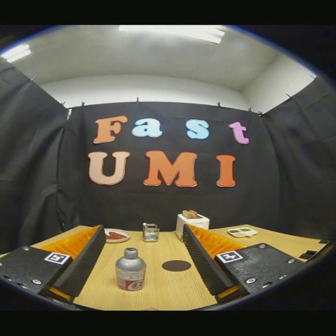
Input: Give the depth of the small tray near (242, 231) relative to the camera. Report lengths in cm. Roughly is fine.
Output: about 81 cm
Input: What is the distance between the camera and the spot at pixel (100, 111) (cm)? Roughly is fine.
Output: about 111 cm
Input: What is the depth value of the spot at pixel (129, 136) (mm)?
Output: about 1085 mm
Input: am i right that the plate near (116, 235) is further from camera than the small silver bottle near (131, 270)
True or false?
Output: true
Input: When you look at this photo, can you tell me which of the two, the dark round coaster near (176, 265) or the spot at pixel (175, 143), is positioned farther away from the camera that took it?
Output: the spot at pixel (175, 143)
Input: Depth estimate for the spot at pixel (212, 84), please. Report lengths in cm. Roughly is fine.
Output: about 164 cm
